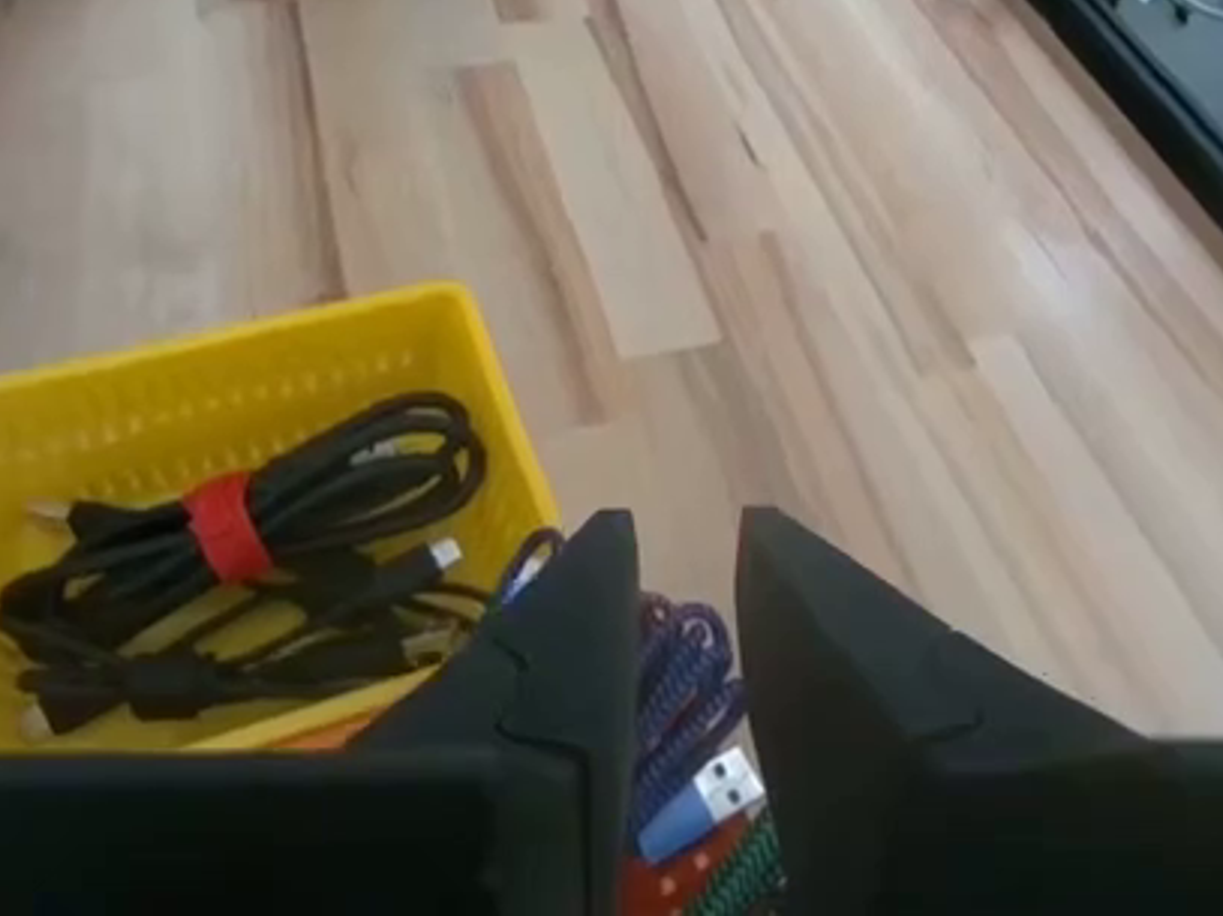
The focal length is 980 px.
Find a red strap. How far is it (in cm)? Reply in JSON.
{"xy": [220, 512], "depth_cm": 25.0}
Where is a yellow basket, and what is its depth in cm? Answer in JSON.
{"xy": [124, 424], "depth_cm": 26.8}
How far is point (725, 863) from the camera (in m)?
0.186
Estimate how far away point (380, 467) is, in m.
0.261
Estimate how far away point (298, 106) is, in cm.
42.3
